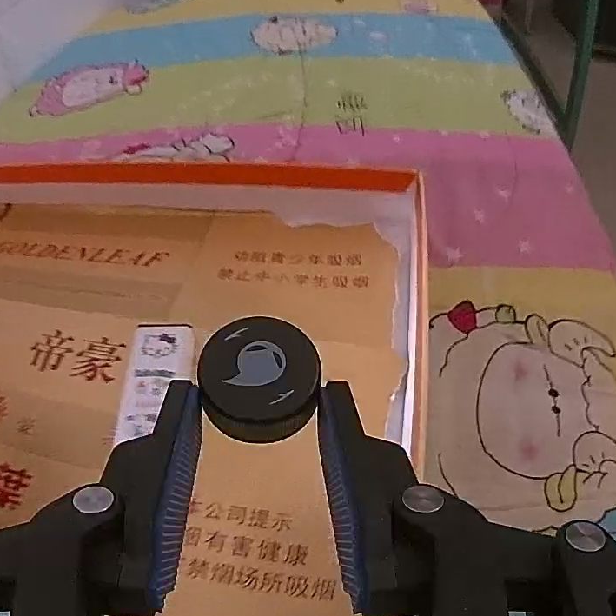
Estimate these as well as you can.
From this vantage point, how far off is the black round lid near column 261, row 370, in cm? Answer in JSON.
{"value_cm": 12.3}
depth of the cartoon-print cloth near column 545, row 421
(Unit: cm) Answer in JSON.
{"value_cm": 18.9}
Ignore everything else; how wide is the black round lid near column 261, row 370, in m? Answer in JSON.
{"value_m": 0.028}
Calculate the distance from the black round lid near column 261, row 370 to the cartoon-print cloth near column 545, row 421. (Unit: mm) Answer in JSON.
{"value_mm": 138}
